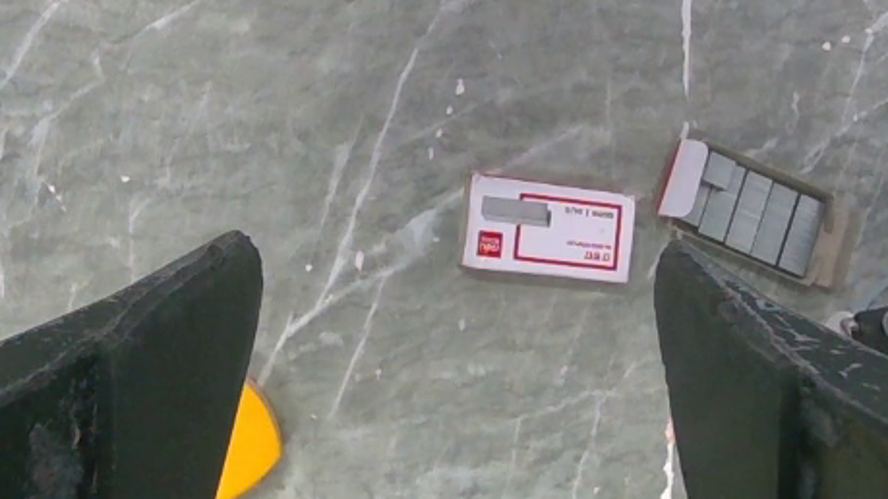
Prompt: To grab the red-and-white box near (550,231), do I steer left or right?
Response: right

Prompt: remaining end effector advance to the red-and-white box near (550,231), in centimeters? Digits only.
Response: 10.8

